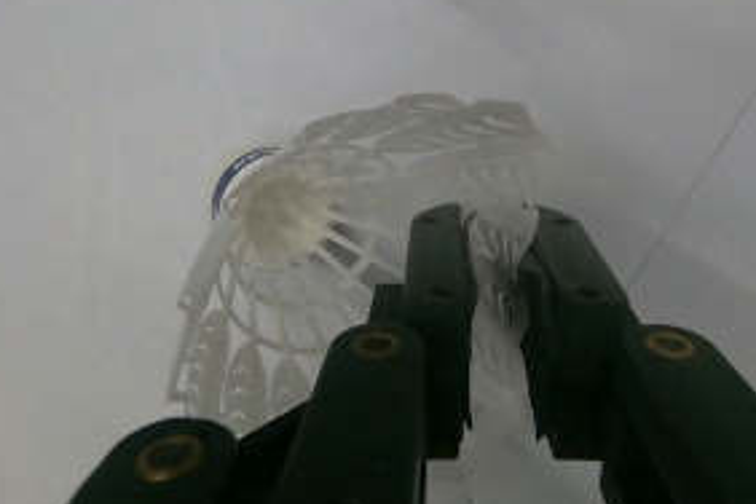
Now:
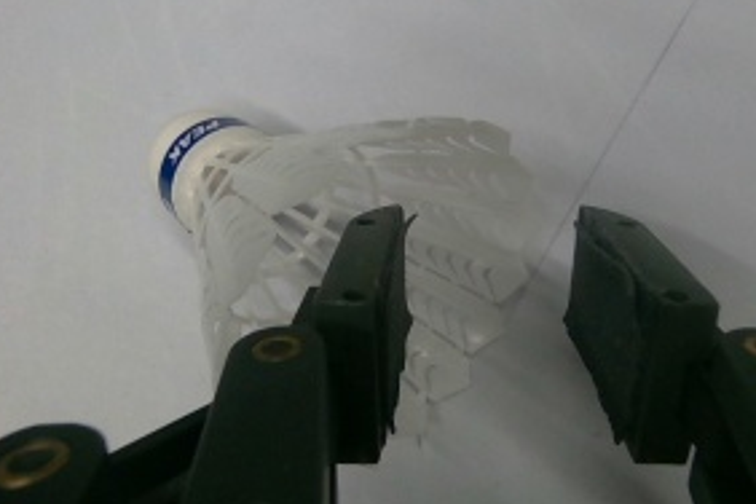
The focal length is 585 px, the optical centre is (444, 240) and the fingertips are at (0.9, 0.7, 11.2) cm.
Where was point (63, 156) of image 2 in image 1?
[105, 187]
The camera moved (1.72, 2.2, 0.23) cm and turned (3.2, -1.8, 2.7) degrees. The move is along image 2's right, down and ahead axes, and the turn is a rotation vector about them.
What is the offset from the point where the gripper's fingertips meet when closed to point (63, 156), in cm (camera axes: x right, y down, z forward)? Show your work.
Same point in image 1: (105, 187)
Lens distortion: small
With the camera's turn undone = (105, 187) rotated by (-3.2, 1.8, -2.7) degrees = (129, 236)
Disparity in y = 236 − 156 = 80 px
Pixels from centre = 236 − 240 = -4 px
Depth = (focal length × move down − pixels from centre × move ahead) ÷ disparity = (585 × 2.2 − (-4) × 0.23) ÷ 80 = (1287 − (-0.92)) ÷ 80 = 1287.92 ÷ 80 = 16.1 cm
Right of the camera = (x − centre x) × depth ÷ focal length = (63 − 444) × 16.1 ÷ 585 = -10.5 cm
Down from the camera = (y − centre y) × depth ÷ focal length = (156 − 240) × 16.1 ÷ 585 = -2.3 cm
From the fingertips = (right, down, depth) − fingertips = (-10.5, -2.3, 16.1) − (0.9, 0.7, 11.2) = (-11.4, -3.0, 4.9) cm
Would closing now pinch that exact spot? no
